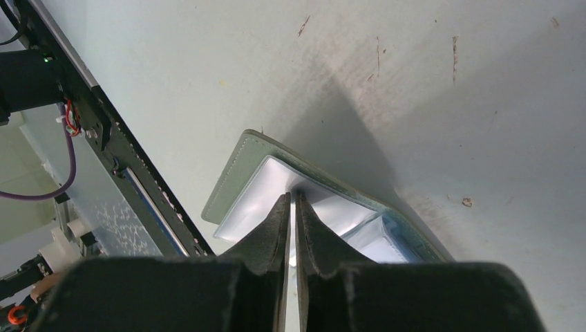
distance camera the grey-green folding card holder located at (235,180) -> The camera is 15.5cm from the grey-green folding card holder located at (235,180).
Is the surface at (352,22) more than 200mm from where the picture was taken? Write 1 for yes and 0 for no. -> 0
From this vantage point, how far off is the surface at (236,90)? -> It's 18.3cm away.
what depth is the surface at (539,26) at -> 8.8cm.
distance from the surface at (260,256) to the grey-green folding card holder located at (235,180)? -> approx 8.5cm
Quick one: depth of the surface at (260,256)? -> Around 7.4cm.
